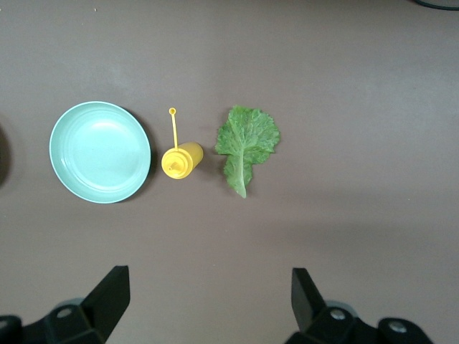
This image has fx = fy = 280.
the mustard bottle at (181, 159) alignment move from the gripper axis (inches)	left 2.4, up 2.0
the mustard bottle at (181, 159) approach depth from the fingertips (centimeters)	25.0
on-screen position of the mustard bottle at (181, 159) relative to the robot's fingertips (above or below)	above
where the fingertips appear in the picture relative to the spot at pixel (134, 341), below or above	above
